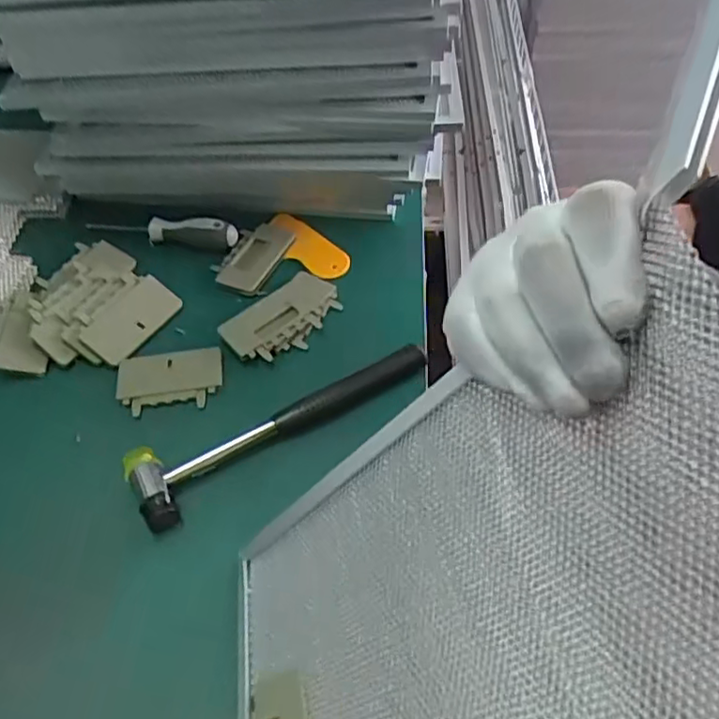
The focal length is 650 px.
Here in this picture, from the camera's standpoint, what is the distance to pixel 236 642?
417 millimetres

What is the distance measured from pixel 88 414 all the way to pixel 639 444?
43.7 cm

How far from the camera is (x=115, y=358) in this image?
1.815ft

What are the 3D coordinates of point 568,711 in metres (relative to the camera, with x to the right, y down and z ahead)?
(0.074, 0.125, 0.231)

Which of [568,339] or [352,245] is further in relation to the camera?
[352,245]

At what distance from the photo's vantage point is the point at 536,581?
0.251 m

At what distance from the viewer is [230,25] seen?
0.443m

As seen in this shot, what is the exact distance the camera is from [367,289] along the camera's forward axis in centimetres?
77.7

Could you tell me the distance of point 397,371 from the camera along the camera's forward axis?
1.711 ft

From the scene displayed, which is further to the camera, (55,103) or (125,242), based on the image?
(125,242)

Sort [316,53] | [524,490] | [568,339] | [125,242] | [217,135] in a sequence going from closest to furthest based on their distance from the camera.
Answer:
[568,339] → [524,490] → [316,53] → [217,135] → [125,242]

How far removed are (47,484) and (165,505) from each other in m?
0.113

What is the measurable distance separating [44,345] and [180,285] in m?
0.126

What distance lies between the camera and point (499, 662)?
0.258 metres

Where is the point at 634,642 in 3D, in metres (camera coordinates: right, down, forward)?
(0.092, 0.095, 0.217)

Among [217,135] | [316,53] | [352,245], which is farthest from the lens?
[352,245]

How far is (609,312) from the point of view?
219 mm

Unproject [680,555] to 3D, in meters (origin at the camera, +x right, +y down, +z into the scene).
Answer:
(0.102, 0.062, 0.207)

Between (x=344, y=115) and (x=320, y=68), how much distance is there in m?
0.043

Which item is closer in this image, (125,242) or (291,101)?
(291,101)

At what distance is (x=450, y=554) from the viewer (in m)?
0.289

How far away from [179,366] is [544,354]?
1.248 ft

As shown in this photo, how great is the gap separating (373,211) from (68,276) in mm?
293
